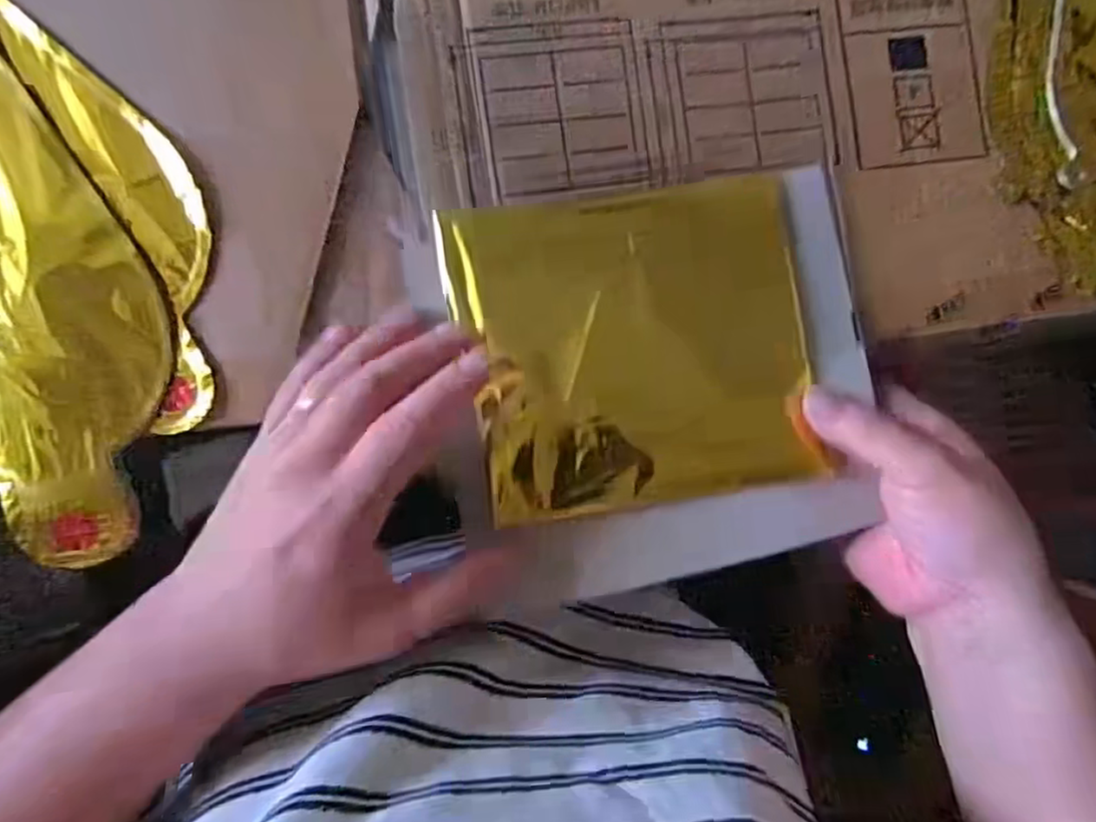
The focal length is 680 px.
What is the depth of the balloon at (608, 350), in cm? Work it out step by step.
Edge pixels: (447, 305), (794, 247)
Real size: about 15.4 cm
Size in pixels = sqrt((794 - 447)^2 + (305 - 247)^2) = 352 px
Depth = focal length * real size / size in pixels = 680 * 15.4 / 352 = 29.8 cm
